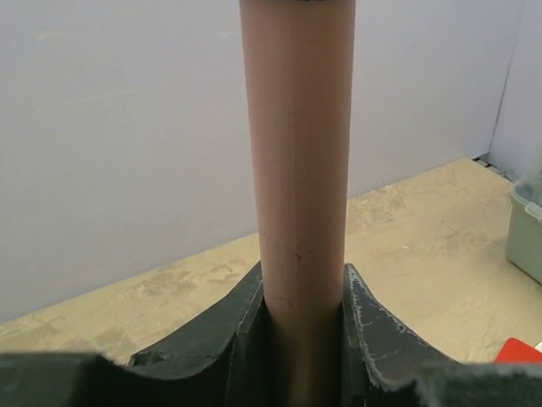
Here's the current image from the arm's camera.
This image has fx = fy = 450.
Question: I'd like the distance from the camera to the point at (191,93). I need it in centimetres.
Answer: 53

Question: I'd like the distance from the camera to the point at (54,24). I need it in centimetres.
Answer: 44

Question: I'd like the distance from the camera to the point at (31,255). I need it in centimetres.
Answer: 54

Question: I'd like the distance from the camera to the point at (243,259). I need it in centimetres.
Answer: 62

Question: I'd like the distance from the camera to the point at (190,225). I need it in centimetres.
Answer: 62

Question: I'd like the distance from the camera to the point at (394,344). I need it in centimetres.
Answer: 8

